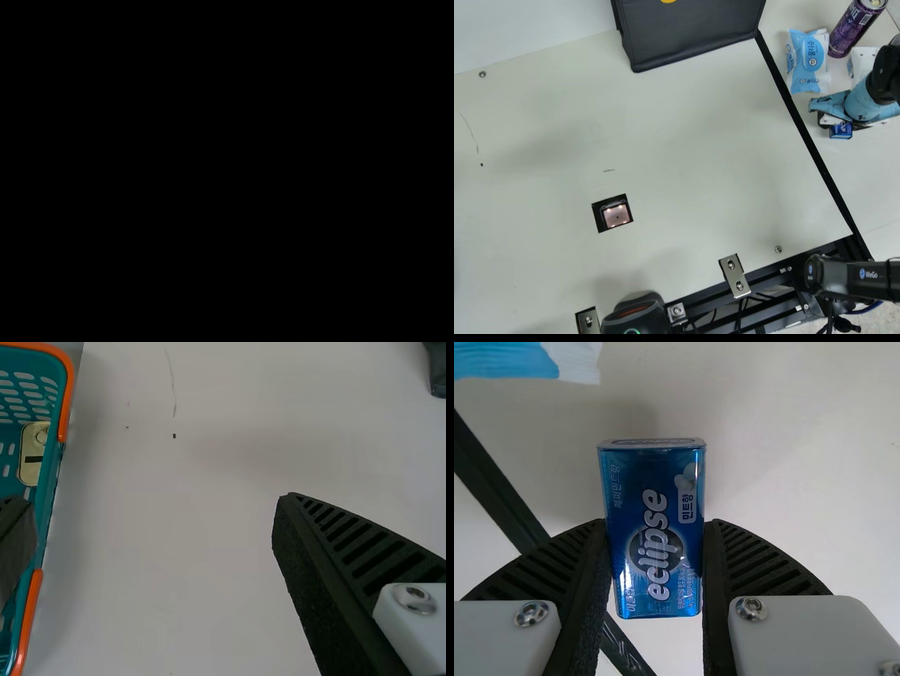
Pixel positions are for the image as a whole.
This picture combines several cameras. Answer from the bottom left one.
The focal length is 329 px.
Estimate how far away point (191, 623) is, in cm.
33.6
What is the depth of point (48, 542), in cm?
35.0
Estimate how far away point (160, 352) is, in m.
0.440
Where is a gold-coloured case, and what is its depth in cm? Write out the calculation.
Pixel: (32, 464)
Edges: (24, 483), (36, 421)
Span in the image = √((36 − 24)² + (483 − 421)²) = 63 px
True span ≈ 9.7 cm
Distance from the camera = focal length × true span ÷ span in the image = 329 × 9.7 ÷ 63 = 50.7 cm
